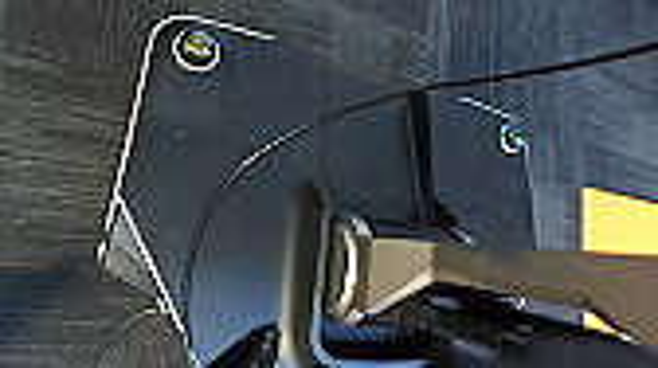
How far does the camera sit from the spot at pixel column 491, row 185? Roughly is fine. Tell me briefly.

602 mm from the camera.

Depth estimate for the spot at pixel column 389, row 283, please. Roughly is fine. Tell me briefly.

323 mm.

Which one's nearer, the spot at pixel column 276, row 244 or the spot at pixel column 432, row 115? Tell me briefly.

It's the spot at pixel column 276, row 244.

